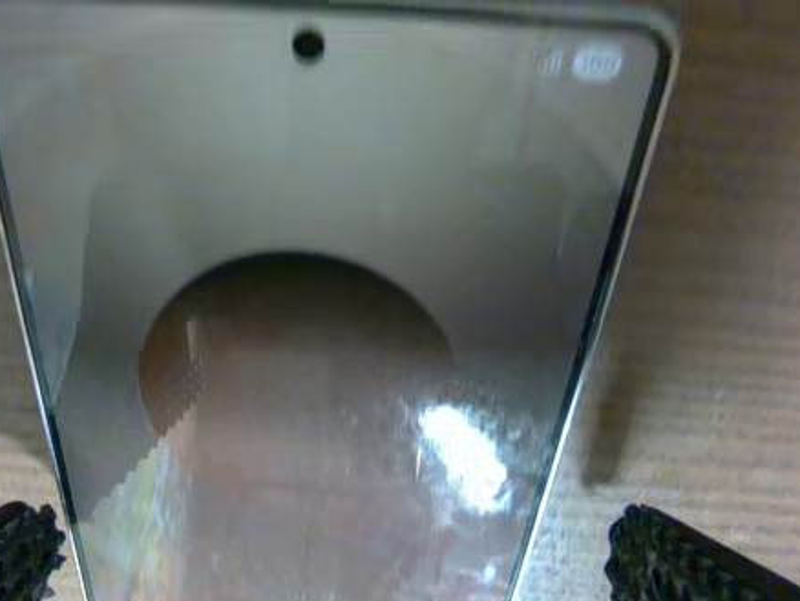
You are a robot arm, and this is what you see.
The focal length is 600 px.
In the end effector's frame, what is the left/right and up/down move toward the phone?
a) left: 0.1 cm; up: 5.6 cm b) left: 0.1 cm; down: 5.6 cm
=> a
What depth does the camera see the phone at?
a) 3.2 cm b) 4.9 cm c) 7.3 cm d) 2.1 cm
=> c
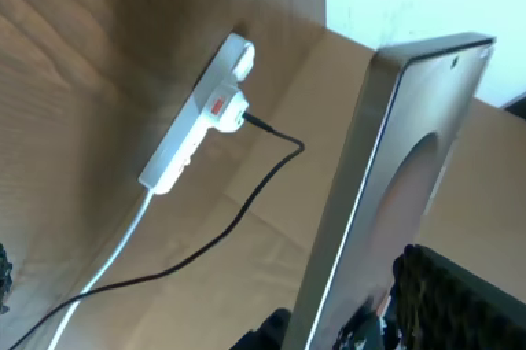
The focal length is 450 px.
What depth does the camera see the white adapter at?
a) 49.5 cm b) 27.3 cm
=> a
